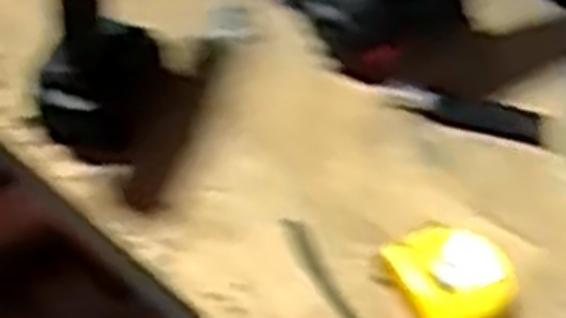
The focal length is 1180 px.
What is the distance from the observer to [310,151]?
80.0cm

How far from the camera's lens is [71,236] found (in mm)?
1268

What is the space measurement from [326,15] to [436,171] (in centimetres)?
13.5

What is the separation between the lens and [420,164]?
2.602 feet

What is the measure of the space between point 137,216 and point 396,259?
0.172m

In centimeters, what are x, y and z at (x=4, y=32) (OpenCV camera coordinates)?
(-19.8, -8.9, 84.1)

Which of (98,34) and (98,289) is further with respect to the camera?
(98,289)

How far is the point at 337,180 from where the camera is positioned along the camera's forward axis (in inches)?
30.58

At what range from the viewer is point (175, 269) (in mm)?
736

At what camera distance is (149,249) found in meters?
0.744

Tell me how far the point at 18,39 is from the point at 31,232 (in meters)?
0.471

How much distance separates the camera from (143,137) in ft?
2.579

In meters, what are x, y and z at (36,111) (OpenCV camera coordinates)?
(-0.168, -0.032, 0.804)

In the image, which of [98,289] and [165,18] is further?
[98,289]

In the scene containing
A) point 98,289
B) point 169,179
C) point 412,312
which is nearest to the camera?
point 412,312

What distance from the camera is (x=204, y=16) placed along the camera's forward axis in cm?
89.9

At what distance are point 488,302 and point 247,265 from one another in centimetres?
15.0

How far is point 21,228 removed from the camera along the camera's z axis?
127.2 cm

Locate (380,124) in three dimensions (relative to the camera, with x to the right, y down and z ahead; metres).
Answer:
(0.067, -0.024, 0.811)

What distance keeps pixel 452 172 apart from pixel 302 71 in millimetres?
135

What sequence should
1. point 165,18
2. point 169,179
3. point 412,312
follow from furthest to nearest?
point 165,18 → point 169,179 → point 412,312

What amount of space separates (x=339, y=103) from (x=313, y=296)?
16.2cm
